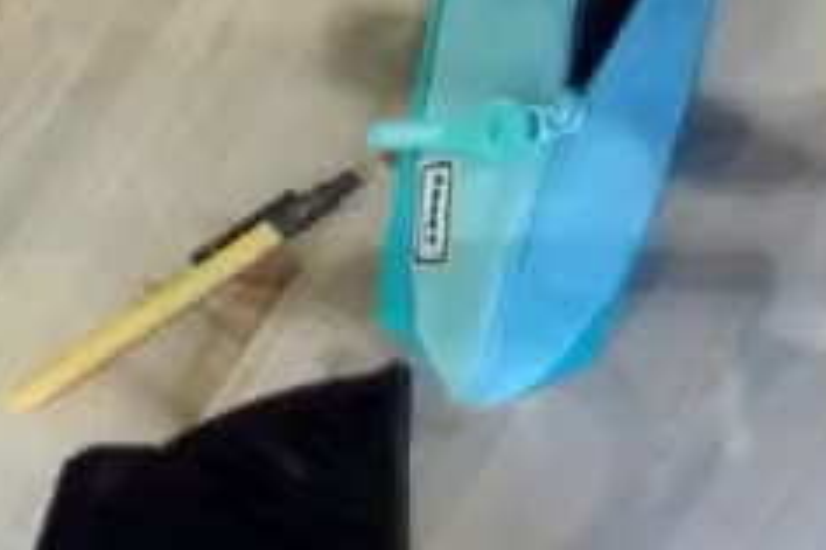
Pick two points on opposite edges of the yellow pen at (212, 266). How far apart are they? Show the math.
True span ≈ 14.4 cm
Opposite edges: (9, 402), (352, 173)
Span in pixels = sqrt((352 - 9)^2 + (402 - 173)^2) = 412 px
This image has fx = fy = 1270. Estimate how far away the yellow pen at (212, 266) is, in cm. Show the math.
Depth = focal length * true span / span in pixels = 1270 * 14.4 / 412 = 44.4 cm
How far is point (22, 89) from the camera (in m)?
0.458
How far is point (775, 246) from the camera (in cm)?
44.1
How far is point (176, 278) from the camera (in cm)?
44.6
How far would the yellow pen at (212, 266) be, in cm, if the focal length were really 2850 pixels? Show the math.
Depth = focal length * true span / span in pixels = 2850 * 14.4 / 412 = 99.6 cm
